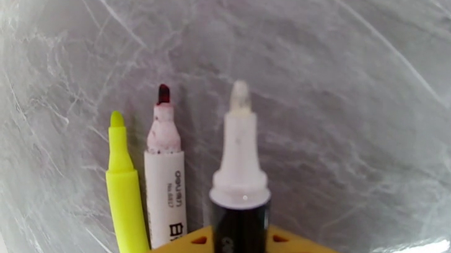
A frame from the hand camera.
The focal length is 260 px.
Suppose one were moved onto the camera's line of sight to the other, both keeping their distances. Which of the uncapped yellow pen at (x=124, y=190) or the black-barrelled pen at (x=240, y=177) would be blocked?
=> the uncapped yellow pen
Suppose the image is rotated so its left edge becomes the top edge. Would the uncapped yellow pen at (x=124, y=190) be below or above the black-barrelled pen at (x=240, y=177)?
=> above
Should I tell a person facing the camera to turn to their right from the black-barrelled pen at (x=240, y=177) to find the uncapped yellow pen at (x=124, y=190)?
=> yes
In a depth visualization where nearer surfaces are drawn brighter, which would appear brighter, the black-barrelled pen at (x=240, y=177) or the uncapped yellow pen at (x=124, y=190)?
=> the black-barrelled pen
